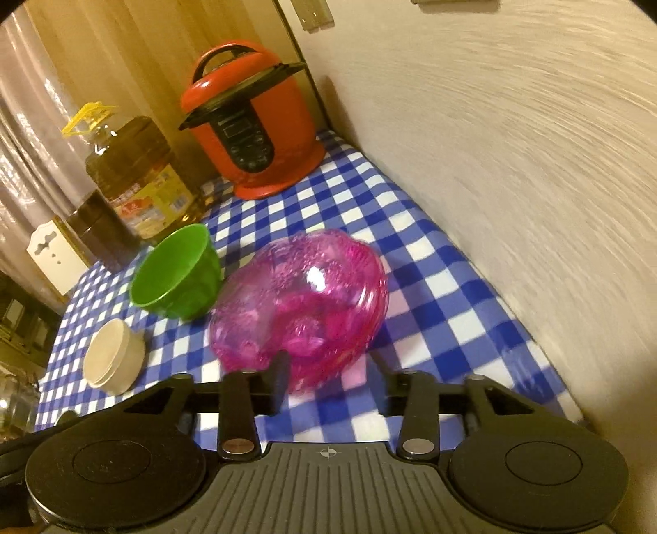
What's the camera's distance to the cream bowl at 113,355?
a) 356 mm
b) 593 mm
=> a)
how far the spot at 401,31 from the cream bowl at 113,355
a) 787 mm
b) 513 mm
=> b)
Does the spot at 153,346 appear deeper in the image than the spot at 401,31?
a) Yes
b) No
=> a)
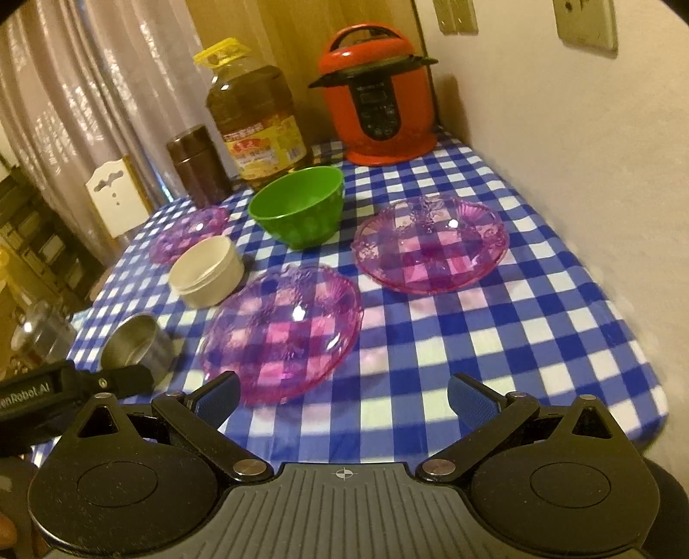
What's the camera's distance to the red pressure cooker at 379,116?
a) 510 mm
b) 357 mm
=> a)
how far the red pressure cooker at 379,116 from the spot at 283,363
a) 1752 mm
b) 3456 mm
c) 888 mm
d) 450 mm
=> d)
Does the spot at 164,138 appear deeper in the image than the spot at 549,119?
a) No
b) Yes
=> b)
